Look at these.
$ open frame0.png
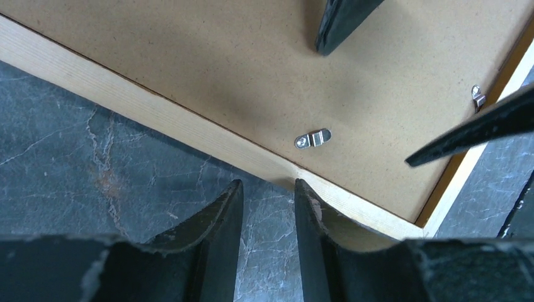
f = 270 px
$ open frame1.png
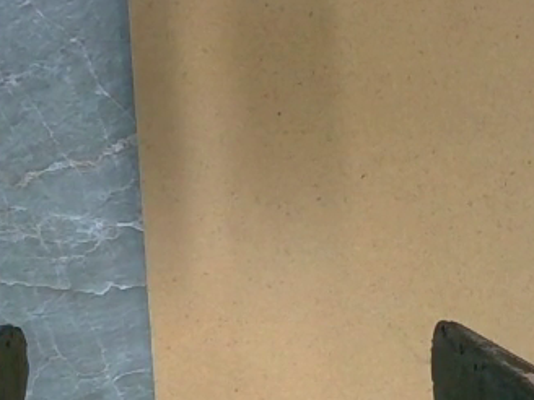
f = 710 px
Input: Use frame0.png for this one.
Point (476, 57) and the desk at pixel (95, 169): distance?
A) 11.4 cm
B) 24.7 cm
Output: B
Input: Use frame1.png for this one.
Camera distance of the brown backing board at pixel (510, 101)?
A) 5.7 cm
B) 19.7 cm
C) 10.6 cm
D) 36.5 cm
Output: B
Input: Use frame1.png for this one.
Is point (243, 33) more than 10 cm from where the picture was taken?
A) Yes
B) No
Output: A
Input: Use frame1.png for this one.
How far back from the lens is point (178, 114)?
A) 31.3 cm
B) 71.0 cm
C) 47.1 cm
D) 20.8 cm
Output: D
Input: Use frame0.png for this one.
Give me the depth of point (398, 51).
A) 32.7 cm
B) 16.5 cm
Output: B
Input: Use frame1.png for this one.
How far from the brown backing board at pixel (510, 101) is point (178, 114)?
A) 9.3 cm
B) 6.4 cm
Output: A
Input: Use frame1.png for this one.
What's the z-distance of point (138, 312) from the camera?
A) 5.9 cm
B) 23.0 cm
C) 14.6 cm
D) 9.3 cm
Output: B
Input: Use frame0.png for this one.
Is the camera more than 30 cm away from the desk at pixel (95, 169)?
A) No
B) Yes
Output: A
